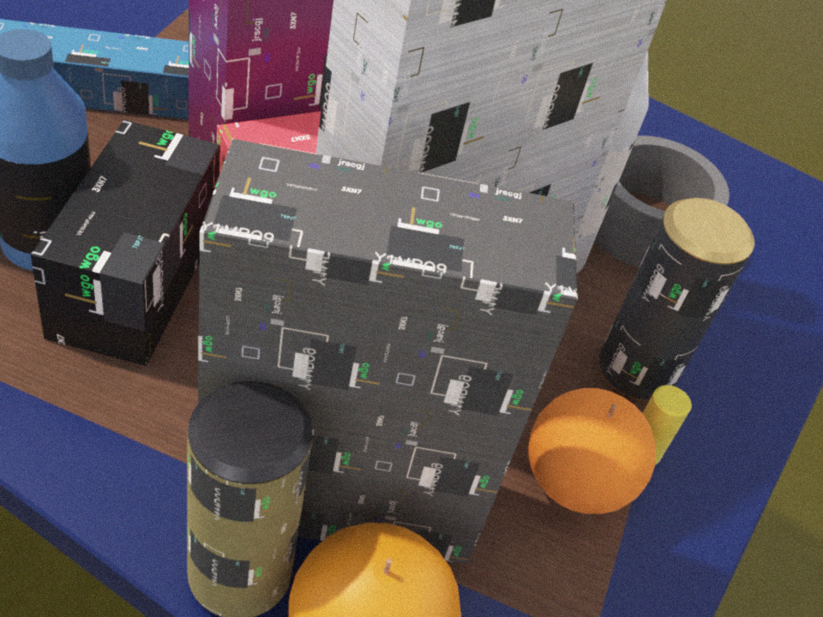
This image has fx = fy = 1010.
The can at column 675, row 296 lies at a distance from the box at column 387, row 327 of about 0.23 m.
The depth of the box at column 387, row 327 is 0.42 m.
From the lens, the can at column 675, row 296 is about 0.58 m away.
